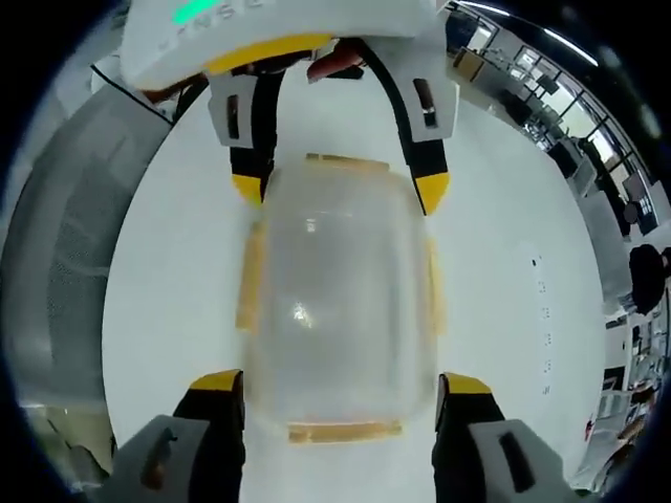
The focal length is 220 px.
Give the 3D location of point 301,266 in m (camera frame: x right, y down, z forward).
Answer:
(-0.030, 0.000, 0.186)

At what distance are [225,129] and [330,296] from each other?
5.68 inches

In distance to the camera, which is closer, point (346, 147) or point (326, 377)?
point (326, 377)

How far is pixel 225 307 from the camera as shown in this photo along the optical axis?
0.563 ft

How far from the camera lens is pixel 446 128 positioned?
0.266ft

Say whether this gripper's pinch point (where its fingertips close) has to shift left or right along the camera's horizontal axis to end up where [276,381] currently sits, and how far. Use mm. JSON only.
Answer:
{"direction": "left", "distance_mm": 60}

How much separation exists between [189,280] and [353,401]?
0.593 ft

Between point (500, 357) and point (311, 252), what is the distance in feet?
0.802

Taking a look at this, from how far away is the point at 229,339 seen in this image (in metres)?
0.164

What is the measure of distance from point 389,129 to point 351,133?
2.63 inches

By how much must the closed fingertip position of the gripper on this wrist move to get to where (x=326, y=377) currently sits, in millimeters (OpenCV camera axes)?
(-19, 32, 32)

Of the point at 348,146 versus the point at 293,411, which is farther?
the point at 348,146

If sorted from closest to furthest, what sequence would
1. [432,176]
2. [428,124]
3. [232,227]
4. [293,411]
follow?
[428,124]
[432,176]
[293,411]
[232,227]

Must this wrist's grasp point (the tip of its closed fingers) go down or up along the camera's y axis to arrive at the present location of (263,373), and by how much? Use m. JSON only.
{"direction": "down", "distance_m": 0.030}

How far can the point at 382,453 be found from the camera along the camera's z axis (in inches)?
5.76

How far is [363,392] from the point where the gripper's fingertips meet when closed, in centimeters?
5.8

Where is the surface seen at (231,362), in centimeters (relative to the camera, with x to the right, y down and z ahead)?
(-8.8, 7.9, 15.7)

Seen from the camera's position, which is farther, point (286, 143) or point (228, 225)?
point (286, 143)

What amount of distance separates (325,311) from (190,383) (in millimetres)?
141

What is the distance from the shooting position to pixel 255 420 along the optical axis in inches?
5.54

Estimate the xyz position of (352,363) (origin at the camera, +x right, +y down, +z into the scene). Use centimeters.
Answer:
(1.3, 7.7, 16.6)

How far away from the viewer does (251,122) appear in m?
0.092

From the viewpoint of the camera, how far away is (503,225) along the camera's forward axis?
0.255 meters

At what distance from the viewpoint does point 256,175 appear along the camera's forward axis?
12.5 centimetres

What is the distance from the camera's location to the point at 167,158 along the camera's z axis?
0.212 m

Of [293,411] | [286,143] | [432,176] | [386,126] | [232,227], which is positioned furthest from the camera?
[386,126]

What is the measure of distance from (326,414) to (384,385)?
0.054 meters
